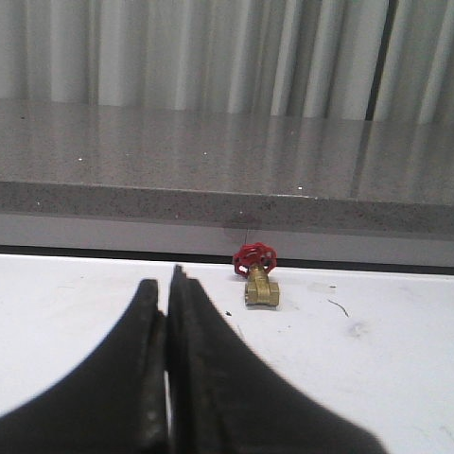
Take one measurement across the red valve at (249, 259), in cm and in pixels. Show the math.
Actual span ≈ 5.1 cm
Opposite edges: (233, 262), (276, 255)
Span in the image = √((276 - 233)² + (262 - 255)²) = 44 px
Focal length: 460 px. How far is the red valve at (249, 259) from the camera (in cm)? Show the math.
Depth = focal length · actual span / span in the image = 460 · 5.1 / 44 = 53.3 cm
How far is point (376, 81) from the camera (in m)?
1.151
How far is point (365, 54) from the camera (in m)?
1.112
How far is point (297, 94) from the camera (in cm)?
116.9
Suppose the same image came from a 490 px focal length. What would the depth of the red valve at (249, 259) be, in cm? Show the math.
Depth = focal length · actual span / span in the image = 490 · 5.1 / 44 = 56.8 cm
